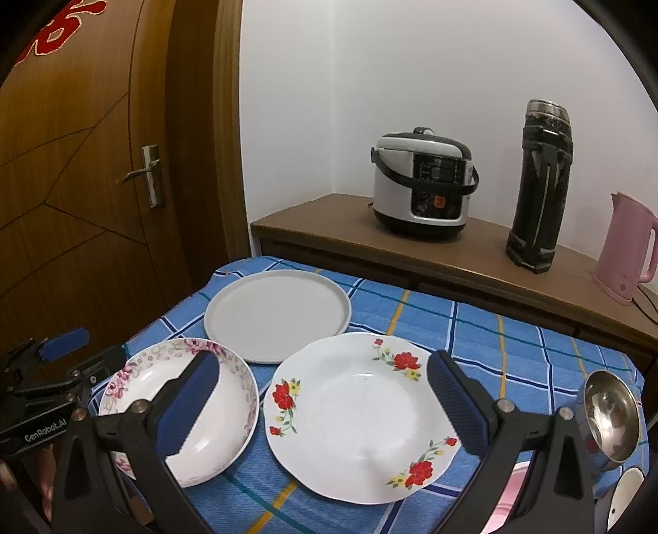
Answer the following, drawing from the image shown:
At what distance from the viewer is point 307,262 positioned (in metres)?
0.52

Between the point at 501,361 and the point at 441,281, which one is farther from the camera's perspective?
the point at 441,281

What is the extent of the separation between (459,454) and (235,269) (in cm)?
44.7

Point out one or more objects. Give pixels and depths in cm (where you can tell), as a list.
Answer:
- steel bowl [608,415]
- red-flowered plate [357,418]: 20.4 cm
- plain grey plate [277,314]: 34.5 cm

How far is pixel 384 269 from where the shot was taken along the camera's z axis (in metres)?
0.44

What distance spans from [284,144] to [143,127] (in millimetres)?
369

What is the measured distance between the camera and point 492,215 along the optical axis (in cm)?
61.2

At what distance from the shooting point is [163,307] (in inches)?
23.76

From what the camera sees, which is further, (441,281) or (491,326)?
(441,281)

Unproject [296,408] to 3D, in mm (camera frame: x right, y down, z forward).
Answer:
(-22, 114, 204)

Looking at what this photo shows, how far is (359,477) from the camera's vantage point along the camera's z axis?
0.15m

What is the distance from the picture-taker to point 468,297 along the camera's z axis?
372 millimetres

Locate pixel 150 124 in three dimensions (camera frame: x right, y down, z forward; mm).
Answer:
(-412, -378, 413)

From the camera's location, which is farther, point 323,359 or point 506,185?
point 506,185

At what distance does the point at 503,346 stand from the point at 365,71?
0.82 metres

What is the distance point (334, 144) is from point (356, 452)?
843 mm

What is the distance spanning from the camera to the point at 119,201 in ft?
1.37

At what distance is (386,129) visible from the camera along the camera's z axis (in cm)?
65.7
